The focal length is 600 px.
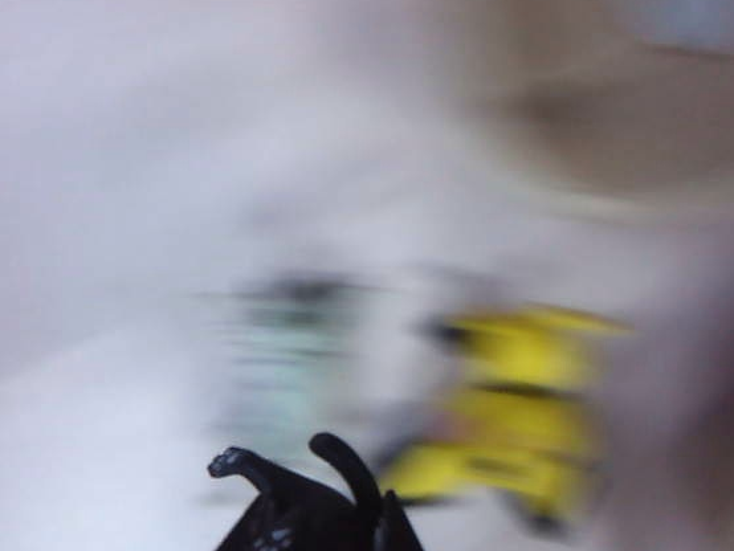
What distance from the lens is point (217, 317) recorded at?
164 millimetres

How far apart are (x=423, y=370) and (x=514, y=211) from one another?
0.169 feet

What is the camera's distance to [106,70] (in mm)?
150

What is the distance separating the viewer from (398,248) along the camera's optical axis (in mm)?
164

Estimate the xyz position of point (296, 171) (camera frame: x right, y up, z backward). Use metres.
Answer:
(-0.019, 0.027, -0.158)

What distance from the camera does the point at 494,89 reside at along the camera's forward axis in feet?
0.517

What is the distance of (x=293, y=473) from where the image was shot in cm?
9.8

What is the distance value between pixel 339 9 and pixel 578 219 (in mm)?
85

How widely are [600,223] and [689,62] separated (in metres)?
0.048

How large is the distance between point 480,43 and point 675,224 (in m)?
0.075

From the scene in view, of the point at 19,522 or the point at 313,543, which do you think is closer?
the point at 313,543

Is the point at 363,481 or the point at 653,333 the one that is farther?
the point at 653,333

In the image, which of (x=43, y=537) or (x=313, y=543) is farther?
(x=43, y=537)

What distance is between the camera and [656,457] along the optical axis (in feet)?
0.597

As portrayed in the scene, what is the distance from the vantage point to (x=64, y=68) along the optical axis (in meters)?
0.149

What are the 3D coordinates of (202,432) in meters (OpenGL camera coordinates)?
(-0.045, -0.043, -0.169)

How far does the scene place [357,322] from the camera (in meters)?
0.167

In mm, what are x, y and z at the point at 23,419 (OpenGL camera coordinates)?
(-91, -38, -165)

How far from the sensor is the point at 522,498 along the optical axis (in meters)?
0.172

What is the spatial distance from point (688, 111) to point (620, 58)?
0.025 metres

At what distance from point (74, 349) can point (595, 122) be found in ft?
0.497
